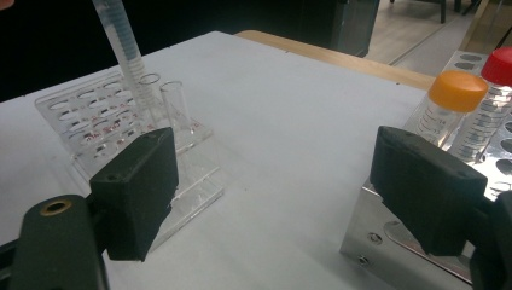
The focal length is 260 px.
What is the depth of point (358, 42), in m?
1.786
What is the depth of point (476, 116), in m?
0.141
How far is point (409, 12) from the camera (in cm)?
308.6
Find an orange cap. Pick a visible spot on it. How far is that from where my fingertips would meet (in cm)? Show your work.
Where the fingertips would meet: at (276, 160), depth ≈ 11.2 cm
Orange cap: at (458, 91), depth ≈ 11.6 cm
Ahead = object depth − fingertip depth = 11.6 − 11.2 = 0.4 cm
Right of the fingertips ≈ 8.1 cm
Down from the fingertips ≈ -3.0 cm
Total distance = √(ahead² + right² + down²) = √(0.4² + 8.1² + (-3.0)²) = 8.6 cm
